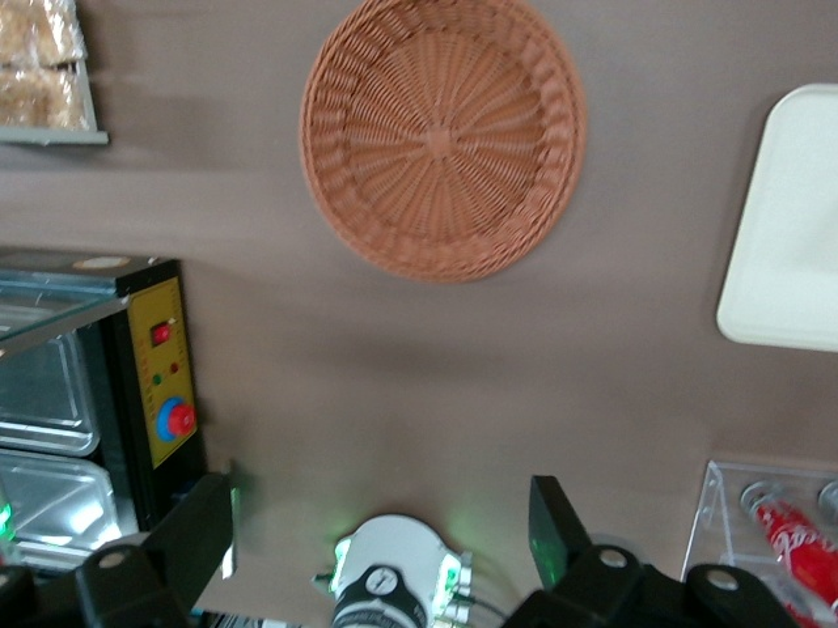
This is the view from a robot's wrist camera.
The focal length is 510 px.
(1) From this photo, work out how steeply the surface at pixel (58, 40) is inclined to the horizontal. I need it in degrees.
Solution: 4
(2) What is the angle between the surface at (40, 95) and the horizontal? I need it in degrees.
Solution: 4
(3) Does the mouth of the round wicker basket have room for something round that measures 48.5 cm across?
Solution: no
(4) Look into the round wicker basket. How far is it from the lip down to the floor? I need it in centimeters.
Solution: 4.6
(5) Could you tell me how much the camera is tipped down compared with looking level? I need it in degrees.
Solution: 70
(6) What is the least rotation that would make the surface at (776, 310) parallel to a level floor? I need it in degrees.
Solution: 0
